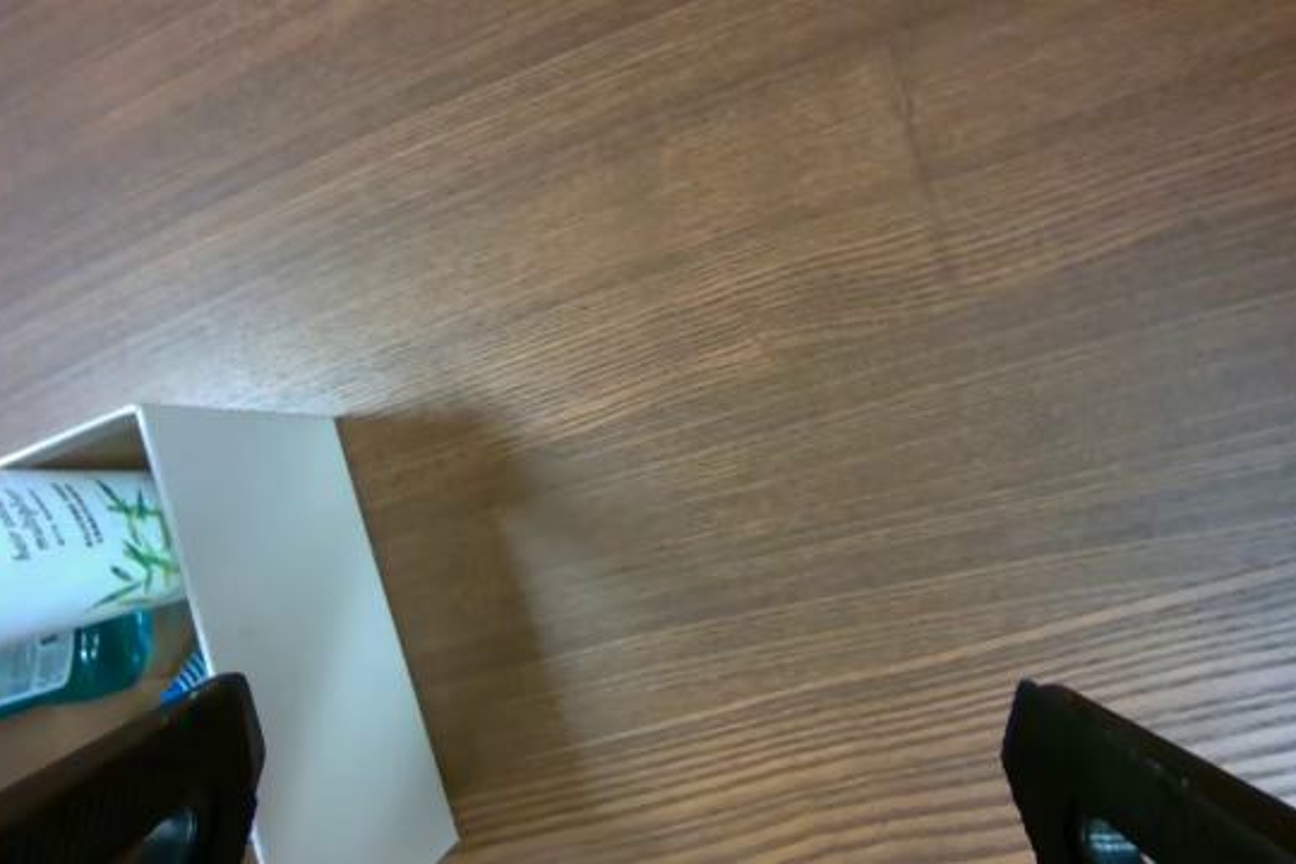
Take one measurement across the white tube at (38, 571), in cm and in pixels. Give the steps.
Real size ≈ 5.1 cm
Edge pixels: (38, 471), (38, 637)
Apparent size = 637 − 471 = 166 px
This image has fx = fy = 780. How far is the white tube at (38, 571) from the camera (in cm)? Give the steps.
Depth = focal length × real size ÷ apparent size = 780 × 5.1 ÷ 166 = 24.0 cm
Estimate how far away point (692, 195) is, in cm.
30.8
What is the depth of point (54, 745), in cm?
36.1
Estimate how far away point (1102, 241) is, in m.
0.277
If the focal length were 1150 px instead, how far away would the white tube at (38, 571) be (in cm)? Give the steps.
Depth = focal length × real size ÷ apparent size = 1150 × 5.1 ÷ 166 = 35.3 cm
